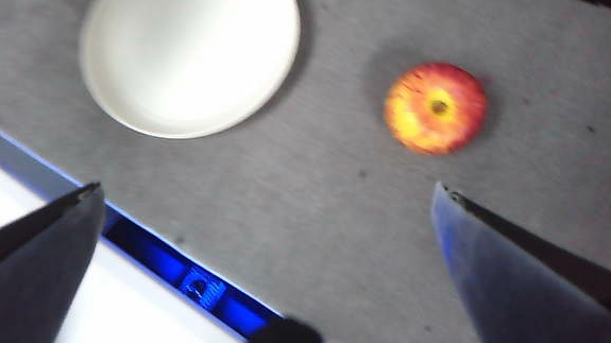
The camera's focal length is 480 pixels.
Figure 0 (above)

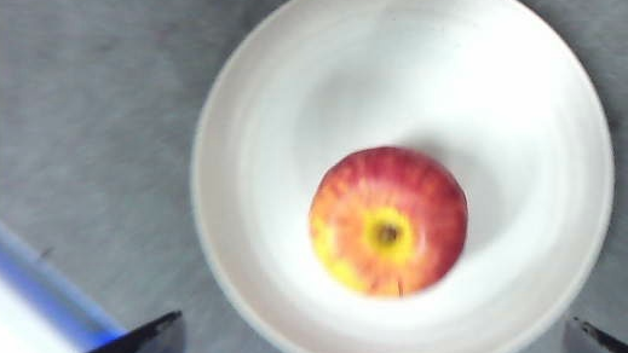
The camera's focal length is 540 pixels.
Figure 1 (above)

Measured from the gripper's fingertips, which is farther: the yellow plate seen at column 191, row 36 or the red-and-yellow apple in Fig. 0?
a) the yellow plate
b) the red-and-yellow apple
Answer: a
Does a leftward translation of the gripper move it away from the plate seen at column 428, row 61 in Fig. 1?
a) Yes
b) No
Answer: a
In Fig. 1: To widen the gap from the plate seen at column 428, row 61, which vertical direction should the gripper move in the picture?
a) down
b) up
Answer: a
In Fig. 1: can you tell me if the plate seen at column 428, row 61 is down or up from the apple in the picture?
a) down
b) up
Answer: b
